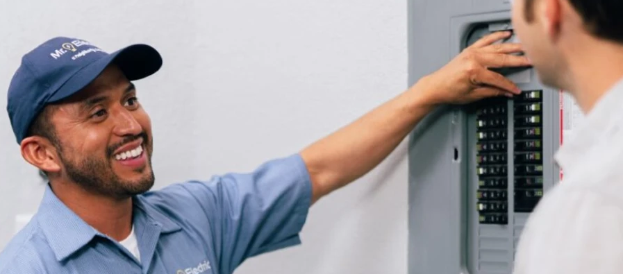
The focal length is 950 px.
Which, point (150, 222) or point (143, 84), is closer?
point (150, 222)

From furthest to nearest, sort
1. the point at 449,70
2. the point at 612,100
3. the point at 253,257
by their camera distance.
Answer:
1. the point at 253,257
2. the point at 449,70
3. the point at 612,100

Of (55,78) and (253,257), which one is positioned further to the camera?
(253,257)

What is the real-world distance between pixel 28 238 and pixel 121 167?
0.57ft

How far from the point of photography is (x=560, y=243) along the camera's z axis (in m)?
0.77

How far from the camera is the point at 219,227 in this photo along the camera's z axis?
61.5 inches

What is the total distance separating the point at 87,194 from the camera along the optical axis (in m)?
1.47

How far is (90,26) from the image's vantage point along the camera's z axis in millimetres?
1720

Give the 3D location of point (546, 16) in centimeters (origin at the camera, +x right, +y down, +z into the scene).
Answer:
(21, -11, 85)

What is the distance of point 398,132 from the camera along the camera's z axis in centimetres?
149

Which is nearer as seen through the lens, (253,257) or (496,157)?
(496,157)

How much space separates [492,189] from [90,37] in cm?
78

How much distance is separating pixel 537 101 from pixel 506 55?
82 mm

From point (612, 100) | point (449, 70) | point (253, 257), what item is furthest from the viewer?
point (253, 257)

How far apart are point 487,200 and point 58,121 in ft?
2.19

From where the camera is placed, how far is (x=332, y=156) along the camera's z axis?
1531 mm

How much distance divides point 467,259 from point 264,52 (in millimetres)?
546

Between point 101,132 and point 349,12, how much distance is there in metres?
0.47

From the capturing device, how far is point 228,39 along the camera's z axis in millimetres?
1797

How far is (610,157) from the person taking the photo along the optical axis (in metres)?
0.78

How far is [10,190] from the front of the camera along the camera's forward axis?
161 cm

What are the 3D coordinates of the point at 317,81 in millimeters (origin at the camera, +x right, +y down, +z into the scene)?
(11, -97, 1667)

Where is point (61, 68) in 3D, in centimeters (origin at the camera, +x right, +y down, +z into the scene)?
(-38, -10, 142)
